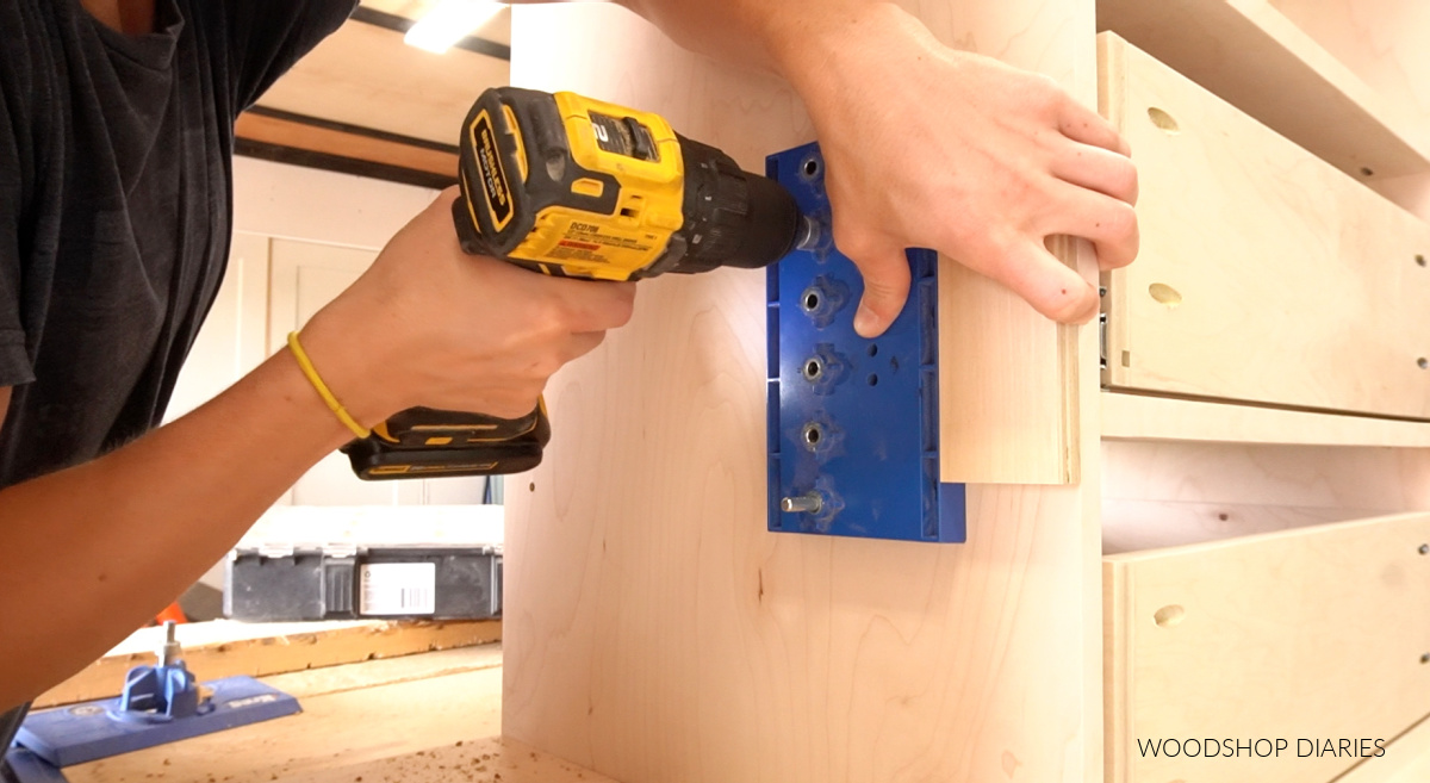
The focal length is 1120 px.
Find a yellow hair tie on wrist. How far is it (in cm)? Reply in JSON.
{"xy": [323, 387], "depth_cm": 49.4}
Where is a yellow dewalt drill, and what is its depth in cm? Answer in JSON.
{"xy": [579, 229], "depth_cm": 45.3}
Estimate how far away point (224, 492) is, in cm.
49.4
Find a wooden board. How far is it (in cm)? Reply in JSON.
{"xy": [266, 651], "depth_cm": 99.7}
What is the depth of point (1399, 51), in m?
0.963
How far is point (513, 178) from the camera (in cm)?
43.5
